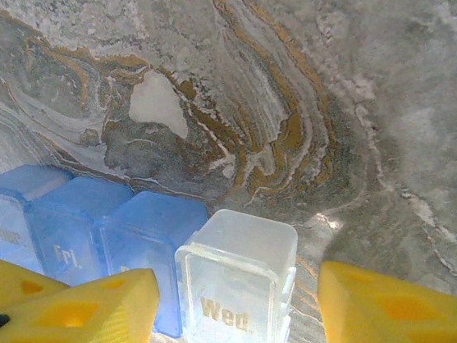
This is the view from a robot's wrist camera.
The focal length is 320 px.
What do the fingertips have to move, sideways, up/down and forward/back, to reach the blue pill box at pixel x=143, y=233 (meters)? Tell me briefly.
Shift 0.026 m to the left, 0.015 m up and 0.003 m forward.
